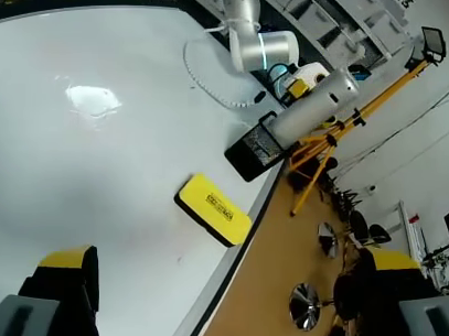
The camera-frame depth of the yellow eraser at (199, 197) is 11.8 in.
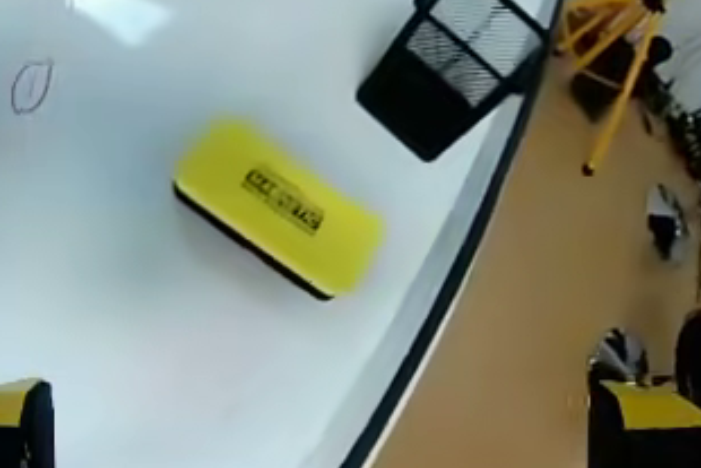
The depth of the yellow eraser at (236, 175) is 9.6 in.
